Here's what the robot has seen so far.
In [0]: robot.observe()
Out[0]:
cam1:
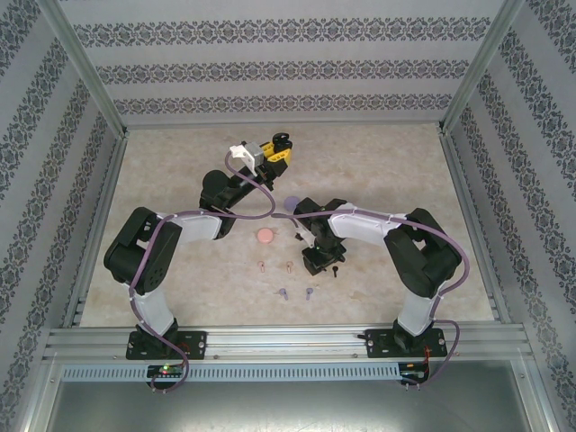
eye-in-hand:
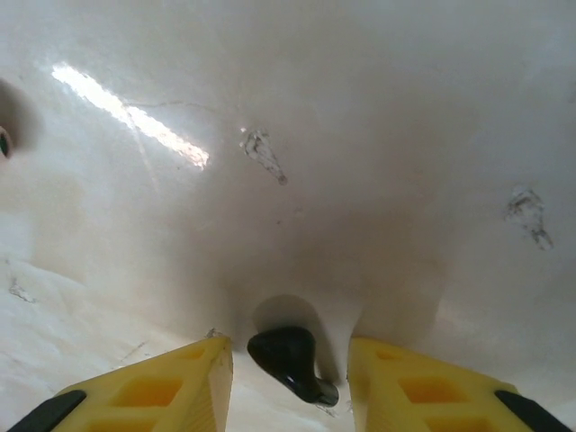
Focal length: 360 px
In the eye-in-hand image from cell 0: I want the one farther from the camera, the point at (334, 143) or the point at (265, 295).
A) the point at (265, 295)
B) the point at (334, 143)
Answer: A
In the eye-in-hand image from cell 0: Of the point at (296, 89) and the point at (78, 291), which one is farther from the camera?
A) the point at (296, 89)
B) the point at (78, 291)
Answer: B
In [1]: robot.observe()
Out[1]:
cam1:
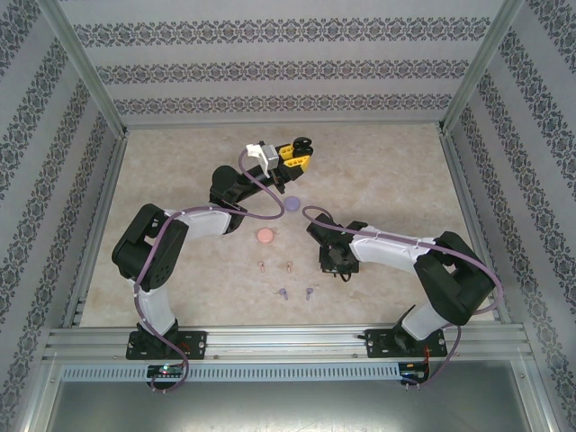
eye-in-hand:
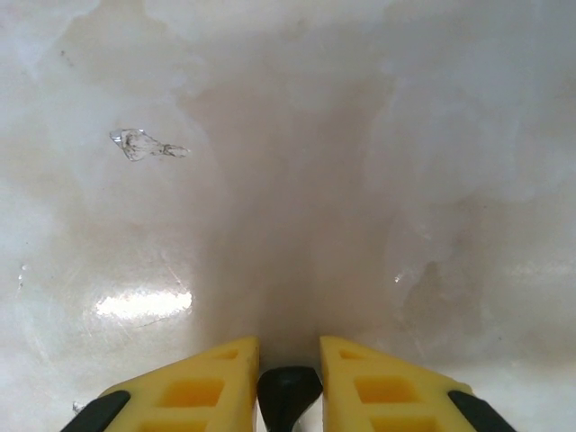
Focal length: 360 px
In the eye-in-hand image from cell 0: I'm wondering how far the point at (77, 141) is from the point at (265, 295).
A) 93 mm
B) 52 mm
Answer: B
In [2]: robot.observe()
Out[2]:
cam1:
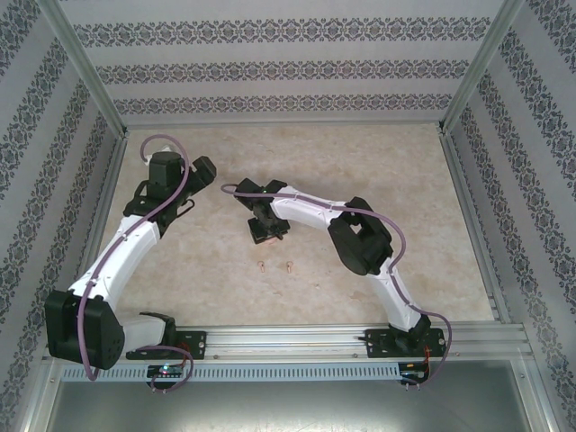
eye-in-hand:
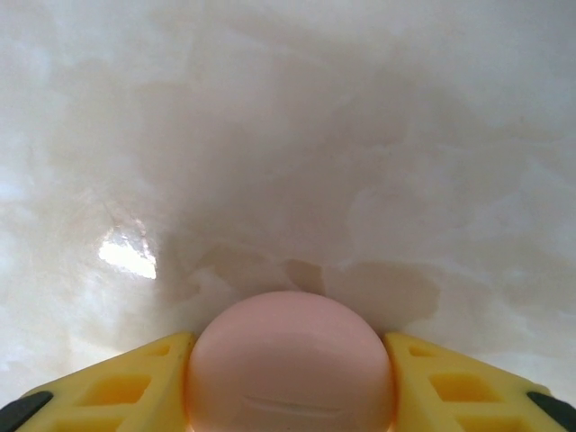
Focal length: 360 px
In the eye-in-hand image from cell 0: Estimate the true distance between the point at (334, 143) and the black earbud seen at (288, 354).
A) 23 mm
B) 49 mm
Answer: B
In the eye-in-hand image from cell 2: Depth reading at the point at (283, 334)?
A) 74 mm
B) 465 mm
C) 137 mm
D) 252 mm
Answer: A
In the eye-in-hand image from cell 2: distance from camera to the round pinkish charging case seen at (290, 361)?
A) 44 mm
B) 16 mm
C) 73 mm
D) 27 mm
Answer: C
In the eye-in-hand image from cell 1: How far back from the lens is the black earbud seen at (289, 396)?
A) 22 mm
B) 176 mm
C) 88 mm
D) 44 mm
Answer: C
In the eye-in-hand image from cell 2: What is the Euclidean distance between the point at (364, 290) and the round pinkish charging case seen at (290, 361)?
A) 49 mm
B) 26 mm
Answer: B
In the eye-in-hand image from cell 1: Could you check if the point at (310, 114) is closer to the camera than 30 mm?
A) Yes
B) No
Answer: B
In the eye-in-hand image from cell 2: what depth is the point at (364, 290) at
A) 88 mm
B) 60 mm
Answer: A
